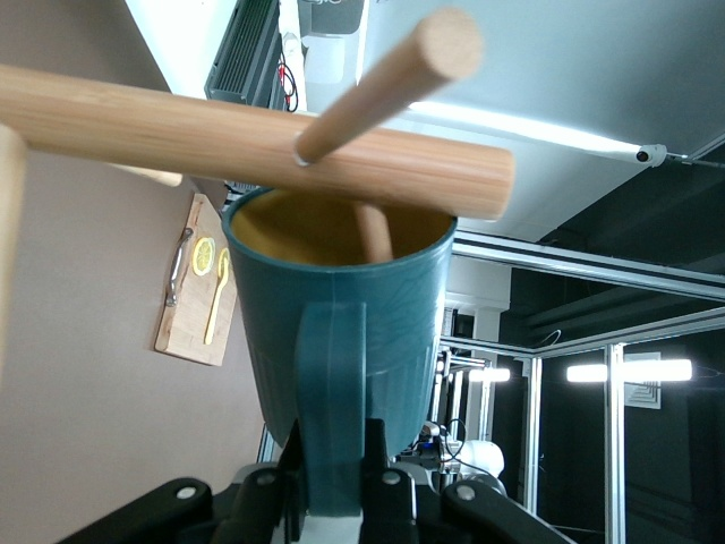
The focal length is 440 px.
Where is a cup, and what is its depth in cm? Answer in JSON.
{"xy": [343, 329], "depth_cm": 12.6}
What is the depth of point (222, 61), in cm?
62.9
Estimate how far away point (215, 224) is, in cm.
73.2
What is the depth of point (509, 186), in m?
0.134
